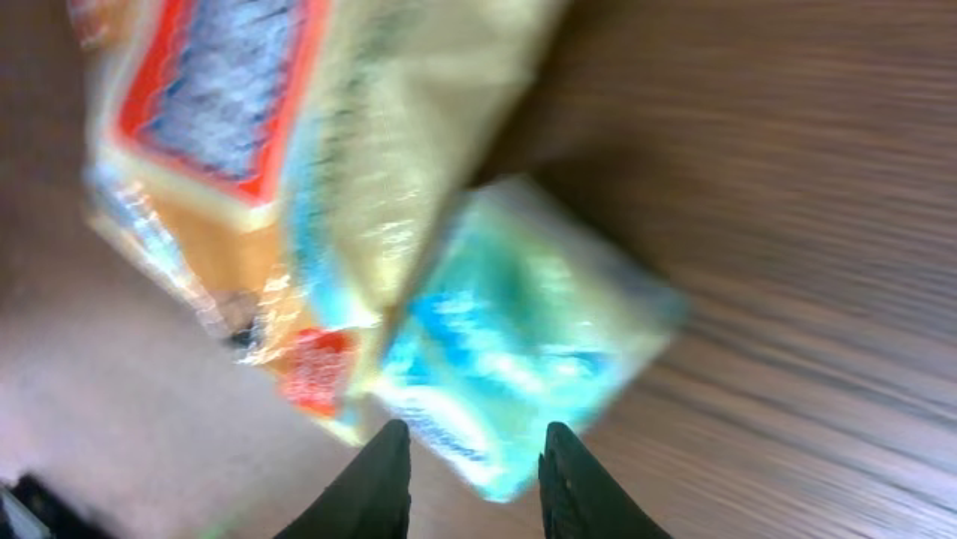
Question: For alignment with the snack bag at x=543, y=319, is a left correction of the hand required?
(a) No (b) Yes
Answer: a

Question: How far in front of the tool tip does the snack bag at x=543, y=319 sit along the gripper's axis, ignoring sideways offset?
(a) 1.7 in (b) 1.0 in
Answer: b

